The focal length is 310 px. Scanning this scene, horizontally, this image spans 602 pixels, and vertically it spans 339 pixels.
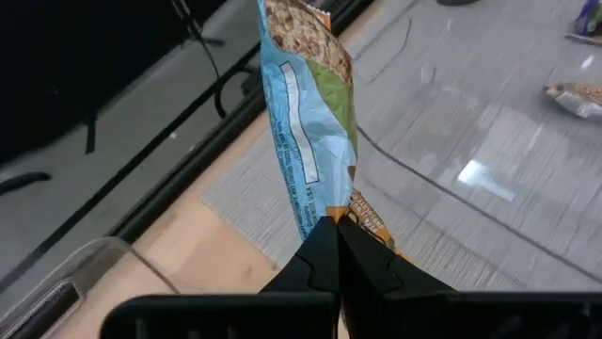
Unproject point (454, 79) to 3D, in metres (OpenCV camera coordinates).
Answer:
(0.170, -0.104, 0.340)

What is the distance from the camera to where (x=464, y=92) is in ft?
1.08

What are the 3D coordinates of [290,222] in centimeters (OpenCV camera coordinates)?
(-1.3, 5.0, 30.2)

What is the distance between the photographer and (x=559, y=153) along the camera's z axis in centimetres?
27.4

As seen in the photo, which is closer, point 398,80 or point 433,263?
point 433,263

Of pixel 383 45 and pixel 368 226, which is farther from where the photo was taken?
pixel 383 45

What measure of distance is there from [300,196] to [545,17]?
1.378ft

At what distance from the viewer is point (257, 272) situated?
11.22 inches

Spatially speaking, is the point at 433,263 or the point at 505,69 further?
the point at 505,69

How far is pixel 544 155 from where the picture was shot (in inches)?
10.85

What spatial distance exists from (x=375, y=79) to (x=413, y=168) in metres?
0.13

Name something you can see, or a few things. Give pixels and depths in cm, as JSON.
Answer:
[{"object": "bar", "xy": [306, 122], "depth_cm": 11.1}]

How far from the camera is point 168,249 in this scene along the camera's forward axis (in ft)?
1.04

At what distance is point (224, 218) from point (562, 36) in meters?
0.42

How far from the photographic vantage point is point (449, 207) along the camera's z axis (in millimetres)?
272

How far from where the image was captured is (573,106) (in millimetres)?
281

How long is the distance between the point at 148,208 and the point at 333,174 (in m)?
0.29

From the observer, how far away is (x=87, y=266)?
323 millimetres
